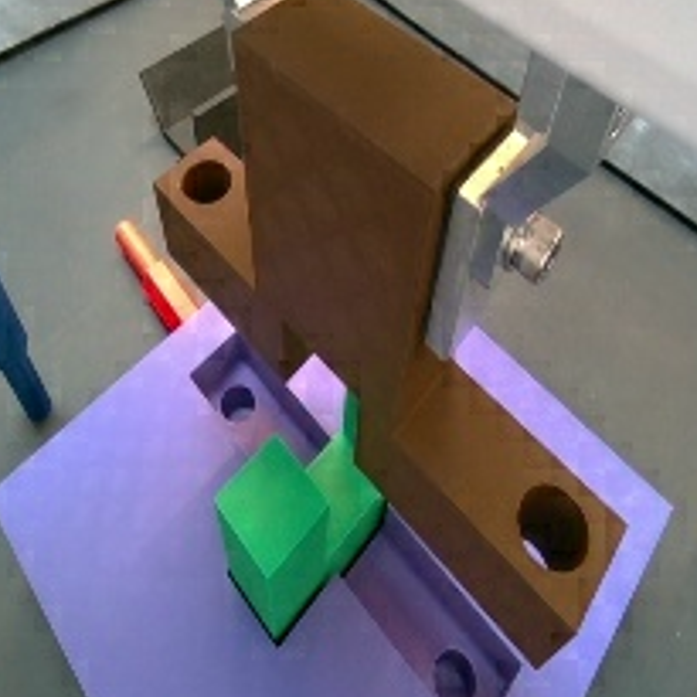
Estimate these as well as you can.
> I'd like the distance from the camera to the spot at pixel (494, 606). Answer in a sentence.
I'd say 16.6 centimetres.
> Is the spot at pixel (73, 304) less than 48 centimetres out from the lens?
Yep
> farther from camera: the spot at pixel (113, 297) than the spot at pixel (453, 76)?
Yep
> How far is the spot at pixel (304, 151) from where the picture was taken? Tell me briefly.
13.0 centimetres, roughly.
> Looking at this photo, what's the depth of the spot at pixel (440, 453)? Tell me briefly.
Looks like 16.3 centimetres.
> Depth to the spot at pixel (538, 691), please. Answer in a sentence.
It's 22.1 centimetres away.
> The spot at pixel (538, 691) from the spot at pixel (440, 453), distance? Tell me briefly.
Somewhere around 11.1 centimetres.
